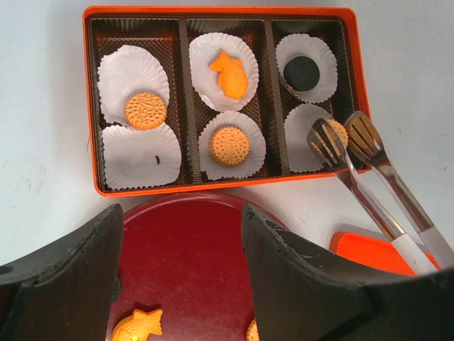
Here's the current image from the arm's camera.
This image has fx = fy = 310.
As a shutter curtain closes across the frame starting from the right, which is hidden last, the round tan cookie seen at (144, 111) or the dark cookie seen at (302, 73)?
A: the round tan cookie
B: the dark cookie
A
If a divider were set up midway between the dark cookie seen at (302, 73) and the round tan cookie seen at (144, 111), which compartment would the round tan cookie seen at (144, 111) end up in, from the camera's view: left or right?
A: left
B: right
A
Which sideways error, right or left from the camera's view, does the gripper have when the fish-shaped cookie seen at (229, 71) is the reference?
A: right
B: left
B
